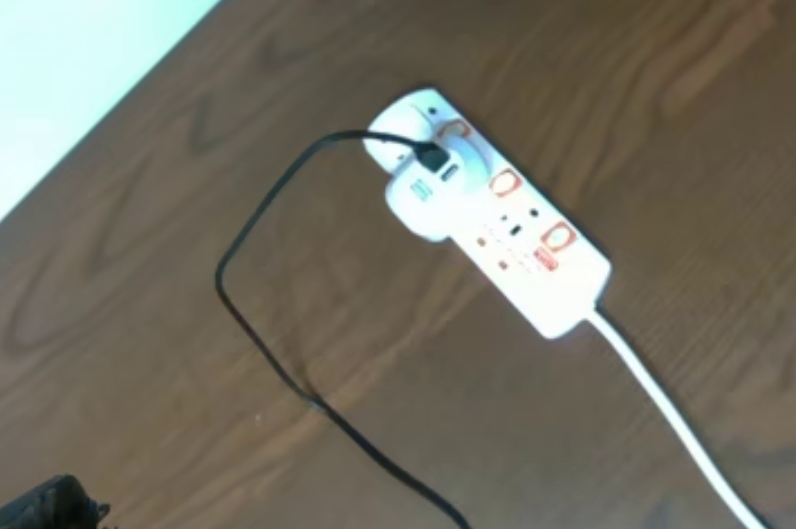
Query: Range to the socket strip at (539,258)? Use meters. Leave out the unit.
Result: 0.484
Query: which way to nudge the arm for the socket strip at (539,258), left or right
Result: right
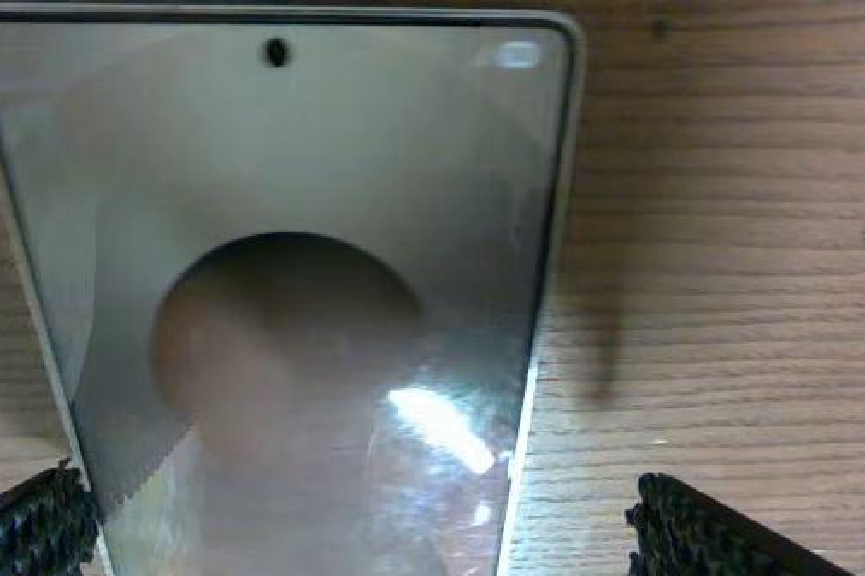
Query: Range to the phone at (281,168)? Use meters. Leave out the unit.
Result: 0.076
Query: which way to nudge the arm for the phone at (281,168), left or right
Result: left
